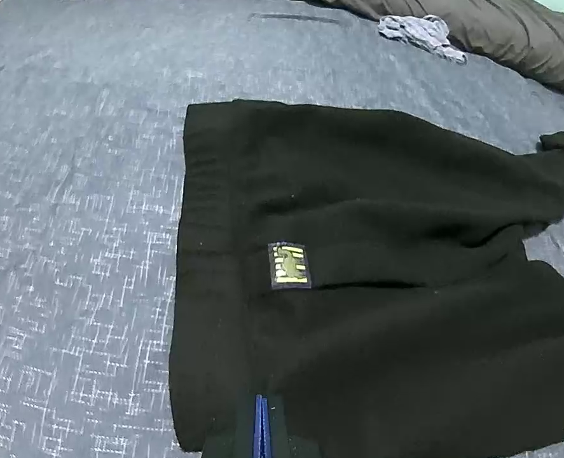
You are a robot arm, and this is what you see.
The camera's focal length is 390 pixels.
What's the camera depth reading for the spot at (206, 15)? Use a full sentence.
The camera's distance to the spot at (206, 15) comes out to 649 mm.

How far away does the spot at (276, 315) sit from the point where this was shot? Use a full sentence.
The spot at (276, 315) has a depth from the camera of 237 mm.

Tell me if the spot at (35, 418) is nearer to the camera than 95 mm.
Nope

The spot at (317, 391) is how far from the camera? Tell me briefly.
The spot at (317, 391) sits 207 mm from the camera.

From where this photo was taken, how far away is the spot at (60, 381)? Use a full sentence.
The camera is separated from the spot at (60, 381) by 185 mm.

